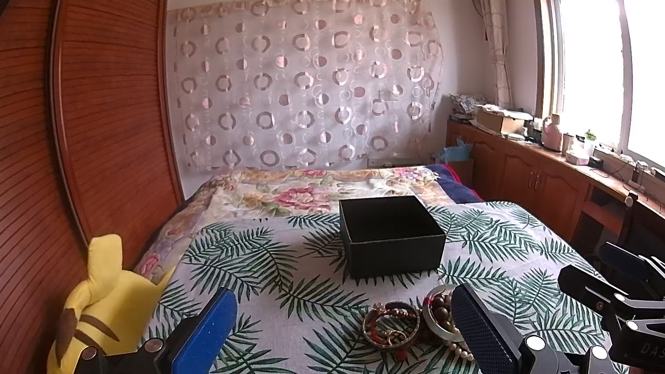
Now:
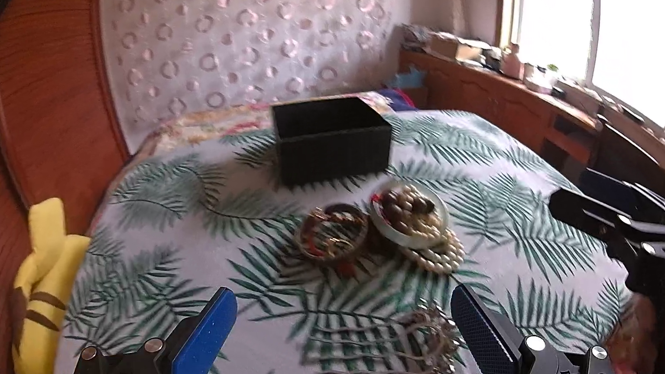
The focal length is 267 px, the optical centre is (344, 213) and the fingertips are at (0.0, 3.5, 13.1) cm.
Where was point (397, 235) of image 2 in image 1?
[442, 332]
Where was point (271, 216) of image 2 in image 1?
[340, 304]
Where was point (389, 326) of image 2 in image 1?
out of view
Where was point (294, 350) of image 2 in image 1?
out of view
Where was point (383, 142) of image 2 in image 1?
[436, 247]
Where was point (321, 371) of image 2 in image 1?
out of view
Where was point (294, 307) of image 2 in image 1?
out of view
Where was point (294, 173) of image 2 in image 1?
[360, 269]
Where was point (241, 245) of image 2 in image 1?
[315, 327]
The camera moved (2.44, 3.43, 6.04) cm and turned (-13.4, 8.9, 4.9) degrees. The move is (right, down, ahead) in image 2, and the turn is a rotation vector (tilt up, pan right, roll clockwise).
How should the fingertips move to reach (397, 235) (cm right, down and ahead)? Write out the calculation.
In image 1: (442, 332)
Lens distortion: too large to triangulate
Estimated depth ~ 20.0 cm
Right of the camera = (x - centre x) * depth / focal length = (397 - 344) * 20.0 / 267 = 4.0 cm
Down from the camera = (y - centre y) * depth / focal length = (235 - 213) * 20.0 / 267 = 1.6 cm
Offset = (right, down, depth) - fingertips = (4.0, 1.6, 20.0) - (0.0, 3.5, 13.1) = (4.0, -1.9, 6.9) cm
Would closing now pinch that exact spot? no
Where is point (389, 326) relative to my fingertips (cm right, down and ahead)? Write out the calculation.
In image 1: out of view, so can't triangulate
Estimated depth ~ 16.9 cm
Right of the camera ~ 3.0 cm
Down from the camera ~ 7.7 cm
Offset = (right, down, depth) - fingertips = (3.0, 7.7, 16.9) - (0.0, 3.5, 13.1) = (3.0, 4.2, 3.8) cm
Would closing now pinch that exact spot? no
